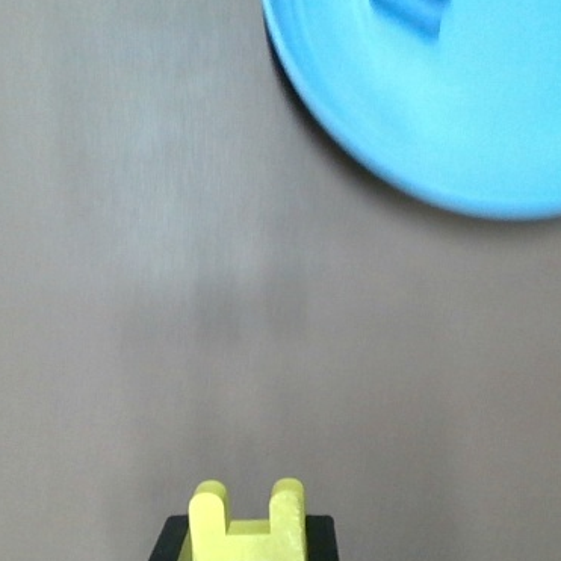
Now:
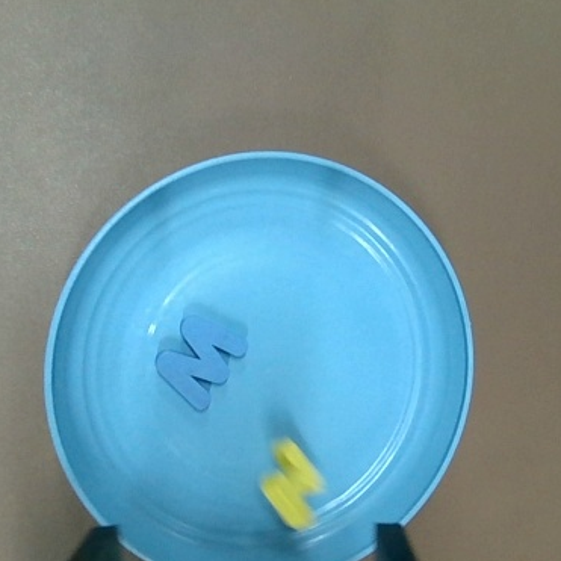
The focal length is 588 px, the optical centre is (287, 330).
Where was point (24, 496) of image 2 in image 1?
[252, 161]
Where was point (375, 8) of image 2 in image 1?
out of view
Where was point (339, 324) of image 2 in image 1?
out of view
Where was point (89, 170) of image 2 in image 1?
out of view
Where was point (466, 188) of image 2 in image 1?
out of view
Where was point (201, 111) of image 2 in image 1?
out of view
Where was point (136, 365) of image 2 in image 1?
out of view
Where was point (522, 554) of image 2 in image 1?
out of view
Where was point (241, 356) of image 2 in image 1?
out of view
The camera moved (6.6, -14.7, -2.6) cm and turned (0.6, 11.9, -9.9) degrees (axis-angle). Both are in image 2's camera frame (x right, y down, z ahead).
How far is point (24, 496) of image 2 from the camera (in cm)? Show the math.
Same point in image 1: (252, 161)
Lens distortion: small
Corrected for the turn = (252, 161) rotated by (-0.6, -11.9, 9.9) degrees = (157, 148)
Disparity in y = 148 - 496 = -348 px
Pixels from centre = 148 - 330 = -182 px
Depth = (focal length × move down - pixels from centre × move ahead) / disparity = (588 × (-14.7) - (-182) × (-2.6)) / (-348) = (-8643.6 - 473.2) / (-348) = -9116.8 / (-348) = 26.2 cm
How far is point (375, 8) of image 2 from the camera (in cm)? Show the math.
Same point in image 1: out of view, so can't triangulate
Depth ≈ 28.6 cm
